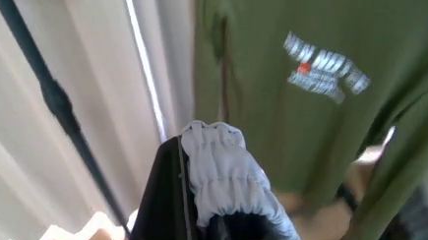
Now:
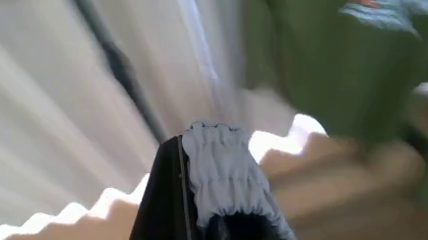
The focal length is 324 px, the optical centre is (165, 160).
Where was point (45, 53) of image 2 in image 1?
out of view
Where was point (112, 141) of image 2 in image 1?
[56, 178]
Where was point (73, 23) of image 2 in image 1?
[21, 54]
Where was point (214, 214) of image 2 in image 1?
on the gripper
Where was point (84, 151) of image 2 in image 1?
[24, 187]
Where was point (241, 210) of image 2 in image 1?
on the gripper
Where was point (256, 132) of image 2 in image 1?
hidden
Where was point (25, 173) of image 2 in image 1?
out of view
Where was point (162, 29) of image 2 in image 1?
[115, 71]
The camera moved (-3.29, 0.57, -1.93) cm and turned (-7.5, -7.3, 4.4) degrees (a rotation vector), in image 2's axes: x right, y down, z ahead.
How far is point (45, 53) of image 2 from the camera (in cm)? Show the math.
In image 1: out of view, so can't triangulate
Depth by eye ≈ 69.5 cm
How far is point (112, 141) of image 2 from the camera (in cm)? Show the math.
In image 1: (56, 178)
Lens distortion: small
Without the rotation = (56, 178) rotated by (7.5, 7.3, -4.4) degrees = (100, 142)
Parallax in x = 100 − 112 = -12 px
Pixels from centre = 100 − 165 = -65 px
Depth = (focal length × move right − pixels from centre × move ahead) / parallax = (324 × (-3.29) − (-65) × (-1.93)) / (-12) = (-1065.96 − 125.45) / (-12) = -1191.41 / (-12) = 99.3 cm
